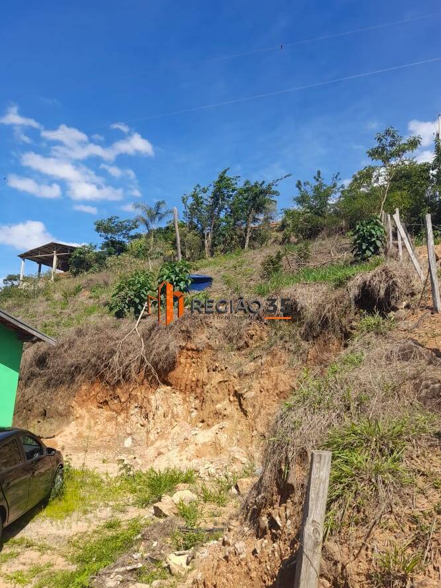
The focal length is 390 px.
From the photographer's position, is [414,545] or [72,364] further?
[72,364]

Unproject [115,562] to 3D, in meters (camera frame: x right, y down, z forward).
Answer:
(-1.28, 3.28, 4.67)

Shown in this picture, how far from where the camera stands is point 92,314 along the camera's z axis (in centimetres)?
1739

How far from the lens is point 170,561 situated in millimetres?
4537

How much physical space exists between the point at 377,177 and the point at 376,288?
51.9 ft

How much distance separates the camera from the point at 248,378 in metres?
9.68

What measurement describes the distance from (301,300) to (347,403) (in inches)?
213

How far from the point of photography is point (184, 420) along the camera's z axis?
409 inches

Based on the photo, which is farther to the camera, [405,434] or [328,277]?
[328,277]

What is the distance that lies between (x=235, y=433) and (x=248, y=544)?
17.0 feet

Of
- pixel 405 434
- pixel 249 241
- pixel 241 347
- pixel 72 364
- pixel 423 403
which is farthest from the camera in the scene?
pixel 249 241

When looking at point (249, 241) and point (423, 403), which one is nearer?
point (423, 403)

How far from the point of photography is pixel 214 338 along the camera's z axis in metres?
10.8

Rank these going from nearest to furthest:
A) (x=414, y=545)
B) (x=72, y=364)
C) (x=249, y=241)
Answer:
(x=414, y=545)
(x=72, y=364)
(x=249, y=241)

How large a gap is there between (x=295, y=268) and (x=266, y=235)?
12.7 metres

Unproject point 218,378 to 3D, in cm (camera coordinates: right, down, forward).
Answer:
(-6, 222, 1020)

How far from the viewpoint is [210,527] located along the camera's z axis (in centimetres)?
537

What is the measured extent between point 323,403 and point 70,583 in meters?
3.54

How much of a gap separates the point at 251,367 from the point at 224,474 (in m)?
2.80

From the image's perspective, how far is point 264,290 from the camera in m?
11.8

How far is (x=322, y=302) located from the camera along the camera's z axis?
9571 mm

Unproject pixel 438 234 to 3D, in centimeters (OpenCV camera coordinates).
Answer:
(868, -237, 1584)

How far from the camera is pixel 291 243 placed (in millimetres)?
22293
